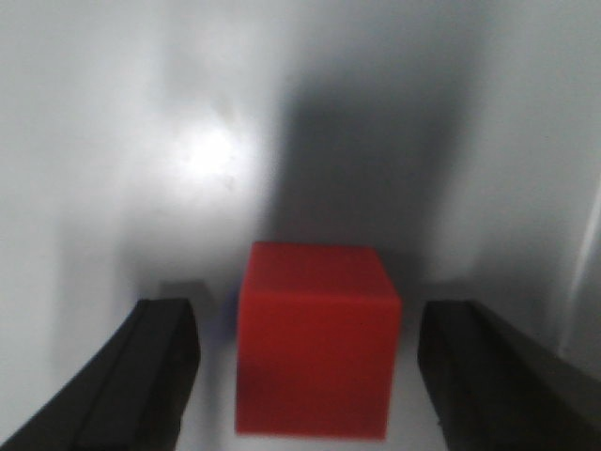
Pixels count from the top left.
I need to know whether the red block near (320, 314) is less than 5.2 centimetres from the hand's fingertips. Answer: yes
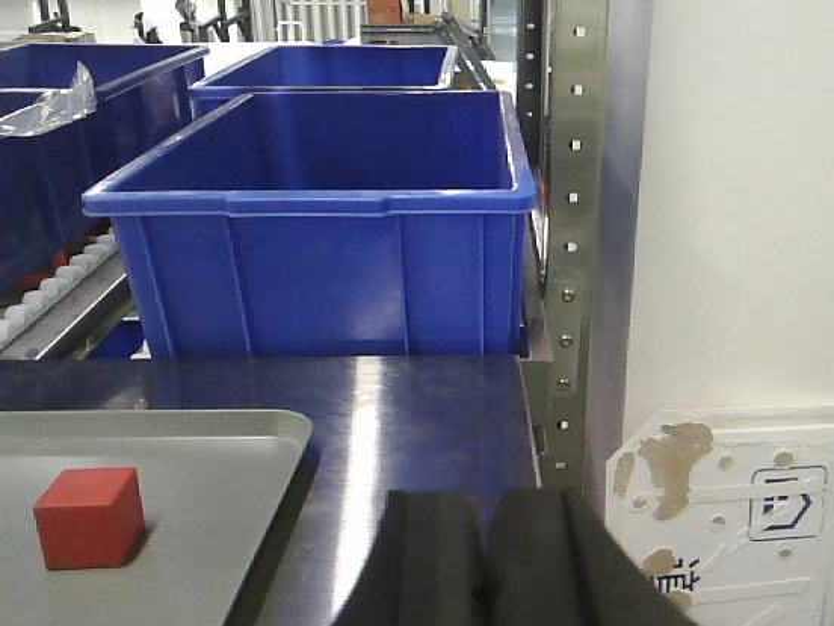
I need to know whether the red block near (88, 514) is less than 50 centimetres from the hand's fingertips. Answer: yes
